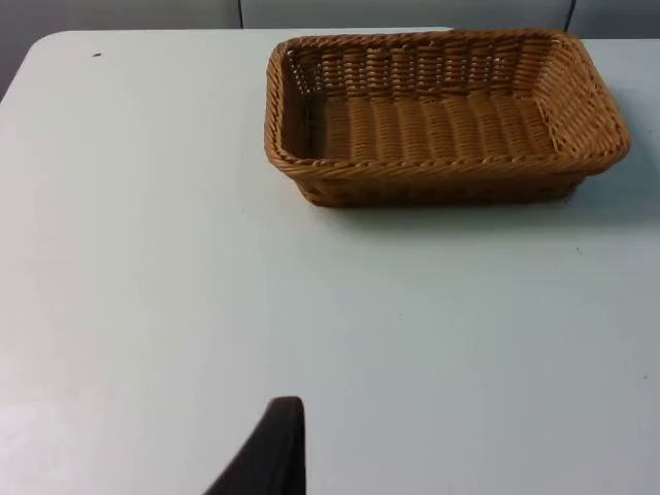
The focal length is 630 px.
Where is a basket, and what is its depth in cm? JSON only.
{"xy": [443, 114], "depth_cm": 63.7}
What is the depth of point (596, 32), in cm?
79.6
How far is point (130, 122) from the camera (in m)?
0.643
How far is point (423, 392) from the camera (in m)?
0.441
